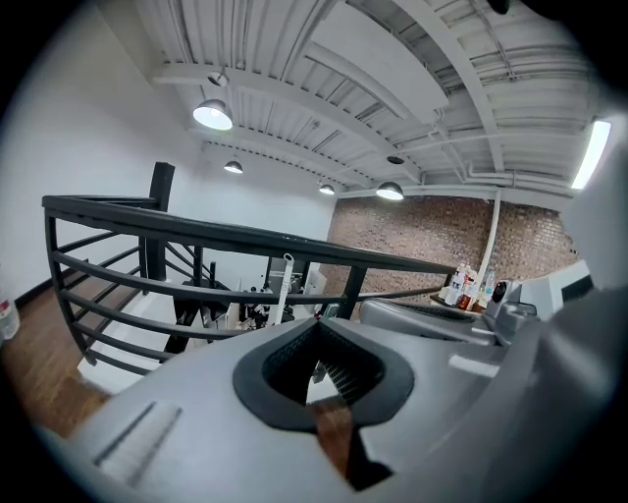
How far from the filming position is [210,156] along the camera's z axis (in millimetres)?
4017

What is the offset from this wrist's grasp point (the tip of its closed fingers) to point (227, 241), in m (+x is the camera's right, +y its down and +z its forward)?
(-0.254, -0.068, 0.275)

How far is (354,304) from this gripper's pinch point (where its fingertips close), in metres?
0.627

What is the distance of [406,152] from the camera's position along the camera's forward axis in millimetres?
2547

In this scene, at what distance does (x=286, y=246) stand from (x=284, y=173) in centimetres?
557.6

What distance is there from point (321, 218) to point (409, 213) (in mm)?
3676

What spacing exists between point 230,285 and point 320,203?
4918mm

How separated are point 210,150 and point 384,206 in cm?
605.1

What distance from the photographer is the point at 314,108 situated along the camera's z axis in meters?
1.757

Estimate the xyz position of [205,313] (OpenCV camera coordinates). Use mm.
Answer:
(-3073, 1919, 3429)

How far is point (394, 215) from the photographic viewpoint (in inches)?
148.66

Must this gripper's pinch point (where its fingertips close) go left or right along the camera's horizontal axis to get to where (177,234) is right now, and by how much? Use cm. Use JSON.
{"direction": "left", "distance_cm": 38.9}

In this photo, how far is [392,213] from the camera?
3.849 meters

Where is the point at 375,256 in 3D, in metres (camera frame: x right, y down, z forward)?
(0.264, 0.046, 0.612)

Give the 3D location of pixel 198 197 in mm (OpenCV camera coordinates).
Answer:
(-4004, -1673, 4245)

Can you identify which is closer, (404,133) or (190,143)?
(404,133)

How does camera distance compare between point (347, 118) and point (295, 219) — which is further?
point (295, 219)

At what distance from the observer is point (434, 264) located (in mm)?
924

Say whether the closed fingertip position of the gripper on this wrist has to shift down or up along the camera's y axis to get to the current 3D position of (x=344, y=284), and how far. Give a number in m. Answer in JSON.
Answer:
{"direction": "down", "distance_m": 1.335}

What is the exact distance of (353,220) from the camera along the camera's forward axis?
17.505 ft

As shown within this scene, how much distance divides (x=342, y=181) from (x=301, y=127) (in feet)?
11.138

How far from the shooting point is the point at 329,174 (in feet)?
17.610

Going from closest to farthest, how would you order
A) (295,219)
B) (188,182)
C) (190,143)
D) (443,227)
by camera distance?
(443,227) → (190,143) → (188,182) → (295,219)

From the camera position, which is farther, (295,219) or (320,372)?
(295,219)

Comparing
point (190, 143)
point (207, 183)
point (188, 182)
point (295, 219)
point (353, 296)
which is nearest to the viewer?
point (353, 296)

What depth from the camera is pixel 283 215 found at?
222.09 inches

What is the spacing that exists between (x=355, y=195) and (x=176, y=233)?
18.787 feet
